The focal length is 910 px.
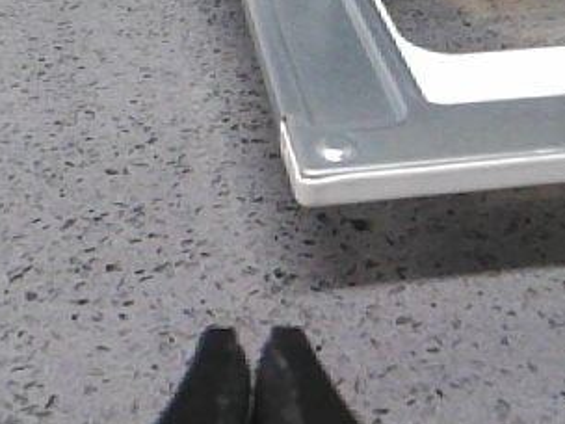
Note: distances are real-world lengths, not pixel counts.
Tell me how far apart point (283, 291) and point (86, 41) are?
12.6 centimetres

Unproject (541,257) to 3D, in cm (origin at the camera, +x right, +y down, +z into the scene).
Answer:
(5.6, 1.0, 20.2)

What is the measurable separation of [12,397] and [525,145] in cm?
10.8

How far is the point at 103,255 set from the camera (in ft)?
0.67

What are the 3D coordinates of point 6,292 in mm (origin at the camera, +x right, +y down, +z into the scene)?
(-59, 17, 197)

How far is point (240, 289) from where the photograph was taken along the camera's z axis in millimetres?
196

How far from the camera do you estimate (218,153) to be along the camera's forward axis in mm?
234

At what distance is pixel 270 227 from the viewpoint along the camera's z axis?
0.21m

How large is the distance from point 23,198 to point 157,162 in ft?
0.11

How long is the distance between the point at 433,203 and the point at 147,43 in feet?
0.36

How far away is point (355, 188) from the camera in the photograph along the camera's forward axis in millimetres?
171

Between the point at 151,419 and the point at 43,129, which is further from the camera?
the point at 43,129

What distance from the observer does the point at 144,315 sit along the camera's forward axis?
191mm

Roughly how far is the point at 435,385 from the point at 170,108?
0.369ft

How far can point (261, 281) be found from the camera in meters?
0.20

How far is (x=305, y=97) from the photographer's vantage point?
0.18 meters

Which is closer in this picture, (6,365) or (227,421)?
(227,421)

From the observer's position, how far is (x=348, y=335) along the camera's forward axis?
0.19m

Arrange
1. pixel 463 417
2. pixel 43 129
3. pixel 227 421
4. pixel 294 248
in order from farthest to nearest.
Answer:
pixel 43 129 → pixel 294 248 → pixel 463 417 → pixel 227 421

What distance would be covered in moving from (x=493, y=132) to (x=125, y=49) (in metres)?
0.14

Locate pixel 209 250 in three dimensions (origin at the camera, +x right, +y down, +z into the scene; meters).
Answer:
(-0.016, 0.008, 0.206)

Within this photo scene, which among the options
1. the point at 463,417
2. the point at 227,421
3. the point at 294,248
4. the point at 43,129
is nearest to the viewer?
the point at 227,421

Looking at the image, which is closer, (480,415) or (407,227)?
(480,415)
